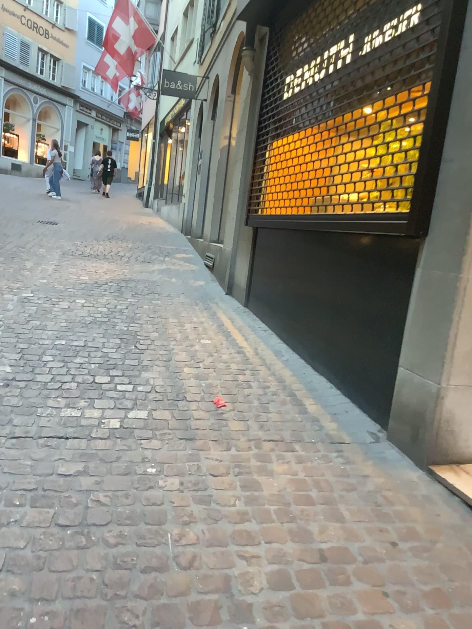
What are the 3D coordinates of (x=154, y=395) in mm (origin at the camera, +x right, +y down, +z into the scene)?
(-443, 486, 2889)

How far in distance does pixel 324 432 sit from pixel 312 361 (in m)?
0.98

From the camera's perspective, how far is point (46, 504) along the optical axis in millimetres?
1849

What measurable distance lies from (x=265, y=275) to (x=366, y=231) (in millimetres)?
1809

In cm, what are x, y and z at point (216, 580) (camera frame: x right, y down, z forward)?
(-6, 83, 160)

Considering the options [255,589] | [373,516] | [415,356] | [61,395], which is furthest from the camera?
[61,395]

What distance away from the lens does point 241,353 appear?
3811 mm

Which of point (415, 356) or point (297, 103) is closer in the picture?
point (415, 356)

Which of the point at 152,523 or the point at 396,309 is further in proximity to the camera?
the point at 396,309

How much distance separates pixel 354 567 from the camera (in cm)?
172

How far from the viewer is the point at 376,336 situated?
2.90 meters

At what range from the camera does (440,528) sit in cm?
200

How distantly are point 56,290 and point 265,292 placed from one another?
195 cm

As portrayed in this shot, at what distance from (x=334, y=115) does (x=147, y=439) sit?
7.66ft

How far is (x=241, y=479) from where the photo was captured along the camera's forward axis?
85.7 inches

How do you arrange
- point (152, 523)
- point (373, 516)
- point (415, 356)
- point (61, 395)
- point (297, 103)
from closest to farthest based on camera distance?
point (152, 523), point (373, 516), point (415, 356), point (61, 395), point (297, 103)

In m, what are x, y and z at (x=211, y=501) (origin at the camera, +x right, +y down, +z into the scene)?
(-0.09, 0.74, 1.99)

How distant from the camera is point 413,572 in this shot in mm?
1734

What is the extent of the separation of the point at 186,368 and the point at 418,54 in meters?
2.20

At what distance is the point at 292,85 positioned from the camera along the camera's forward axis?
4281mm

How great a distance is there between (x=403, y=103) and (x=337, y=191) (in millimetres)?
736

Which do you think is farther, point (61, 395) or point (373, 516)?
point (61, 395)

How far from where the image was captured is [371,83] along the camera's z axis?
2977 millimetres
